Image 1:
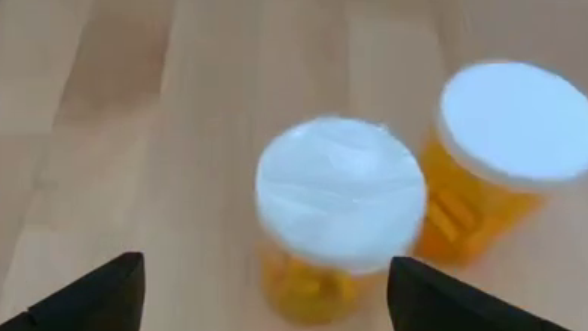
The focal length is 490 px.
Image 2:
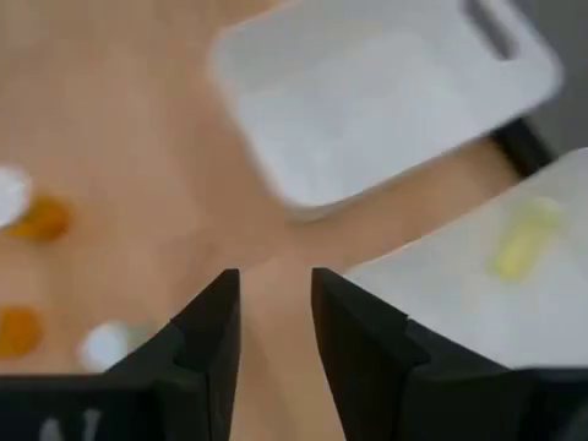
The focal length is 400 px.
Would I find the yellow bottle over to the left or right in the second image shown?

Right

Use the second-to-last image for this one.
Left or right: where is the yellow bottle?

Right

